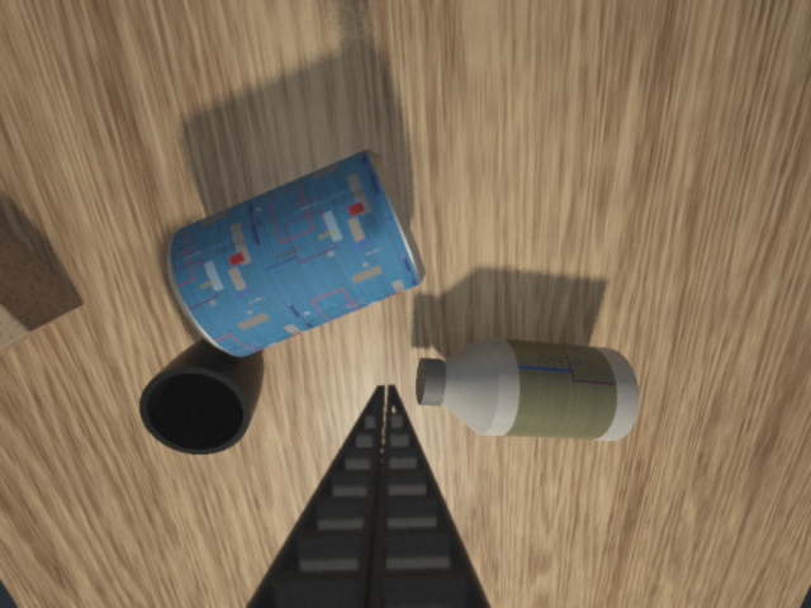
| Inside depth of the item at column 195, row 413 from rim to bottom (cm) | 6.2 |
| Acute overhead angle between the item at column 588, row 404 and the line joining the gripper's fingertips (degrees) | 9 |
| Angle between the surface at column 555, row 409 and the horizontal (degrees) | 9 |
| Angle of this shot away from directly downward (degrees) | 21 |
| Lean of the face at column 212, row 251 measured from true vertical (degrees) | 52 |
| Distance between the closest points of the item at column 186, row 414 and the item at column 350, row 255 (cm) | 0.5 |
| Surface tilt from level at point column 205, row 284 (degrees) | 18 |
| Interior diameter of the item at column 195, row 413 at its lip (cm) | 4.7 |
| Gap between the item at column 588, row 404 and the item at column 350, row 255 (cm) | 5.2 |
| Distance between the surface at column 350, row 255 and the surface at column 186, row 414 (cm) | 14.4 |
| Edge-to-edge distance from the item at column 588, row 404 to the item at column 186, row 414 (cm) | 9.6 |
